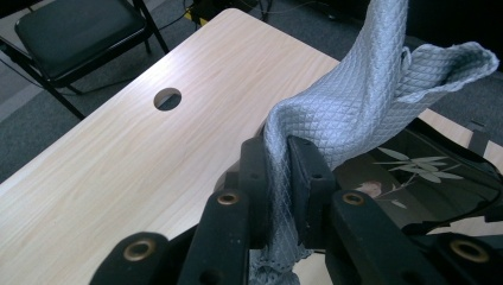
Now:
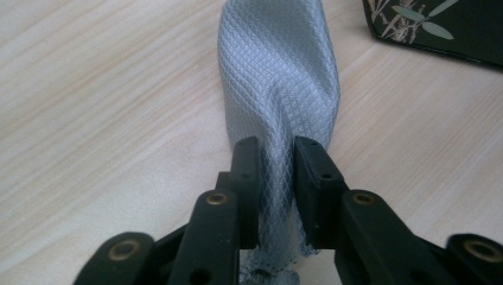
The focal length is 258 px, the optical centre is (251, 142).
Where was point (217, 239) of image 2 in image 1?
on the gripper
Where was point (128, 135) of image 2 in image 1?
out of view
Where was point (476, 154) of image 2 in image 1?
out of view
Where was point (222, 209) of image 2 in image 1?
on the gripper
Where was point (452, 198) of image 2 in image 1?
out of view
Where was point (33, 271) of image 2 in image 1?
out of view
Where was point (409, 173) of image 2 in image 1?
out of view
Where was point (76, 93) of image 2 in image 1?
out of view
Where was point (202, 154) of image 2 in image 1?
out of view
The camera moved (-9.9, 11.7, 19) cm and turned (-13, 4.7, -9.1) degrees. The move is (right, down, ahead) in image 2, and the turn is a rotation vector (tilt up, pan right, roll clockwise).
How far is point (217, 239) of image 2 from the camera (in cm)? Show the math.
Match in image 1: it moves with the camera, so can't triangulate
Depth: about 5.5 cm
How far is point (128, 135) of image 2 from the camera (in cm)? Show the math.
Match in image 1: out of view, so can't triangulate
Depth: about 13.8 cm
